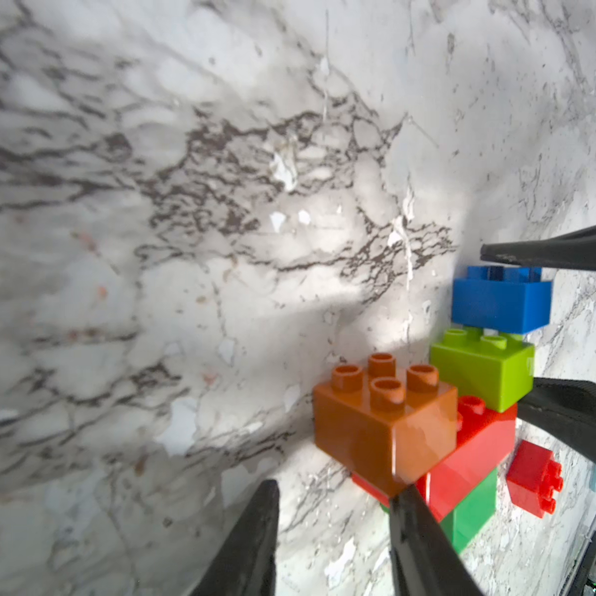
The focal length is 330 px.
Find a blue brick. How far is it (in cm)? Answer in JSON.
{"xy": [501, 299], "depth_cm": 13.0}
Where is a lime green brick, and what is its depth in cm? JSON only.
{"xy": [482, 363], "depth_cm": 12.3}
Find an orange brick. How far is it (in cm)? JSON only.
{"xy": [385, 414], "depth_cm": 8.4}
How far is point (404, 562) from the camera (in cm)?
7.7
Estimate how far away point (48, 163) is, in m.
0.061
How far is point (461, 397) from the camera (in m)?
0.127
